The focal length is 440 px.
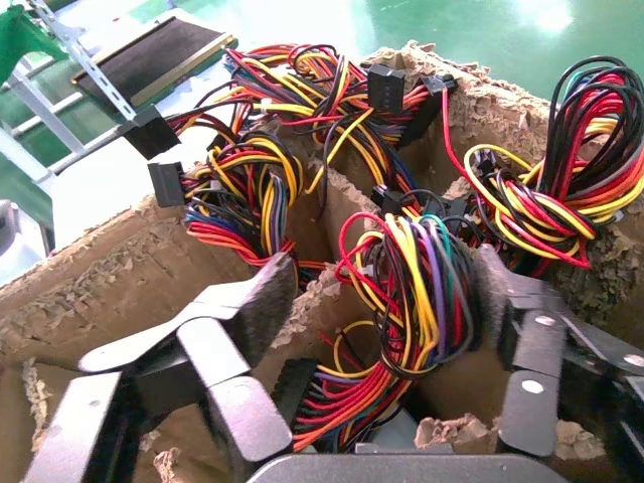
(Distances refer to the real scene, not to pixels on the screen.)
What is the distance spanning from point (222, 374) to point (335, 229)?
0.15 metres

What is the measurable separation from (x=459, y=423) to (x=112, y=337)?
20.5 centimetres

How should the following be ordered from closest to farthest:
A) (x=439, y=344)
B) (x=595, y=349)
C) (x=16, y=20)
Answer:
1. (x=595, y=349)
2. (x=439, y=344)
3. (x=16, y=20)

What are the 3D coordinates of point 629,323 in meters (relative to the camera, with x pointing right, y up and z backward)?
(0.138, -0.037, -0.186)

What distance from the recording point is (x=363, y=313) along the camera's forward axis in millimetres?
205

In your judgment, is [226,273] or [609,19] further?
[609,19]

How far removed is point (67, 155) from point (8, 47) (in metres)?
1.32

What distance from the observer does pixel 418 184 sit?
10.31 inches

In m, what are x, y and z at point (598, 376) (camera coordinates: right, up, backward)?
(0.061, -0.030, -0.092)

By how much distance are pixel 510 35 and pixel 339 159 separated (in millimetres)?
1985

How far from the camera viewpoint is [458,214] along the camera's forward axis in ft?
0.63

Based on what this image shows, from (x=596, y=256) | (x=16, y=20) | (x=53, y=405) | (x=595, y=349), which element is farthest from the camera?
(x=16, y=20)

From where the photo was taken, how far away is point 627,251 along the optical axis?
0.17 meters

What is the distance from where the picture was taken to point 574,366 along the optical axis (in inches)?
3.73

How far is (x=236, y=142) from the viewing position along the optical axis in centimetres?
21.1

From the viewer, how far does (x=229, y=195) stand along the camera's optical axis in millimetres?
217

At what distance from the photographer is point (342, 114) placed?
0.22 m

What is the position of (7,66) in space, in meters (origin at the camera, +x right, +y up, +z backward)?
(-0.764, 0.426, -1.118)

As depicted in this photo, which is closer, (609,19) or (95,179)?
(95,179)

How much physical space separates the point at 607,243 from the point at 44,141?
2922mm

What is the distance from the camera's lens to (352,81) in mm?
215

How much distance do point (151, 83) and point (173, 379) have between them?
65.05 inches

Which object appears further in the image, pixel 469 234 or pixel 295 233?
pixel 295 233
